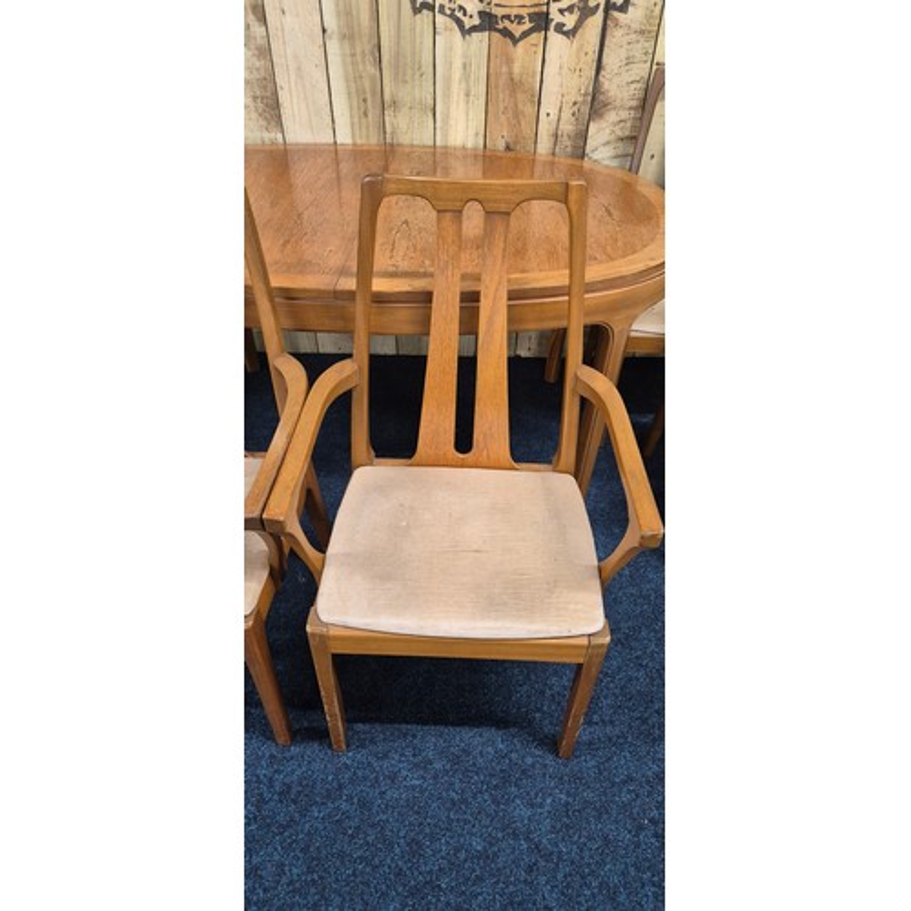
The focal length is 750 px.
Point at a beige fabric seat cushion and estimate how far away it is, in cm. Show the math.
Position in the image: (463, 554)
Edge pixels: (328, 551), (594, 562)
Size in the image = √((594 − 328)² + (562 − 551)²) = 266 px
Real size ≈ 47.1 cm
Depth = focal length × real size ÷ size in the image = 750 × 47.1 ÷ 266 = 132.8 cm
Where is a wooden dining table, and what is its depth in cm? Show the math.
Position in the image: (409, 246)
Edge pixels: (255, 217), (664, 279)
Size in the image = √((664 − 255)² + (279 − 217)²) = 414 px
Real size ≈ 87.8 cm
Depth = focal length × real size ÷ size in the image = 750 × 87.8 ÷ 414 = 159.1 cm
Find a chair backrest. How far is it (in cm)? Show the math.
Position in the image: (487, 317)
Edge pixels: (458, 463), (476, 183)
Size in the image = √((476 − 458)² + (463 − 183)²) = 281 px
Real size ≈ 54.6 cm
Depth = focal length × real size ÷ size in the image = 750 × 54.6 ÷ 281 = 145.7 cm
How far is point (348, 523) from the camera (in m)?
1.387
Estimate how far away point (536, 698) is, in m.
1.656
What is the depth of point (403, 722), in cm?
160.6
